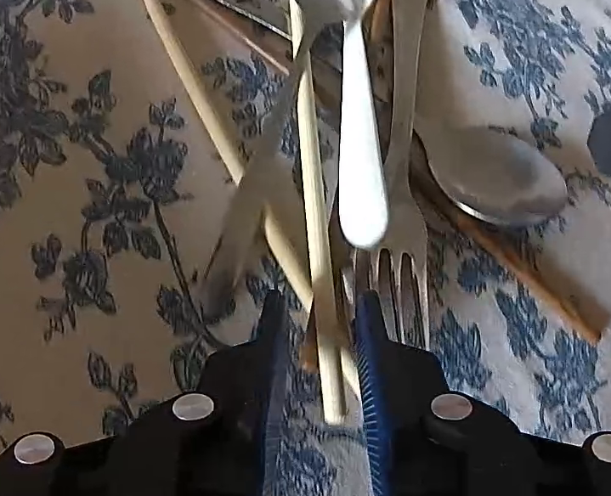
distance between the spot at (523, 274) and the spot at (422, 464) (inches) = 4.4
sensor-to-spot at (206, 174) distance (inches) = 6.1
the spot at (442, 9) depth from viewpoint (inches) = 8.0
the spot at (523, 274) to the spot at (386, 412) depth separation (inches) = 3.3
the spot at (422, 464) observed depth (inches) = 2.9
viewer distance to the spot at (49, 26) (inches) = 6.2
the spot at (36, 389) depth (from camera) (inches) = 4.9
